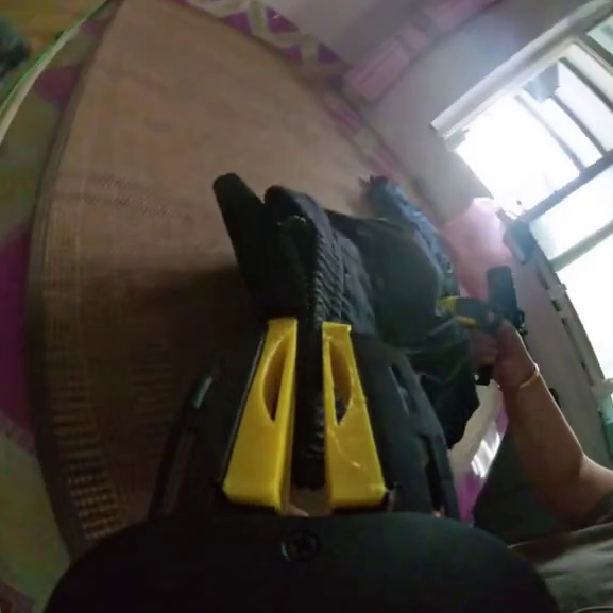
[INFO] the spot at x=484, y=208 distance to camera: 1004 mm
[INFO] far object the spot at x=130, y=503 vs the spot at x=372, y=68: The spot at x=372, y=68
[INFO] d(the spot at x=484, y=208, the spot at x=372, y=68): 1167 mm
[INFO] farther from lens, the spot at x=326, y=147 or the spot at x=548, y=154: The spot at x=548, y=154
[INFO] farther from viewpoint the spot at x=55, y=183 vs the spot at x=83, y=140: The spot at x=83, y=140
[INFO] distance between the spot at x=548, y=154 and the spot at x=130, y=503: 1981 mm
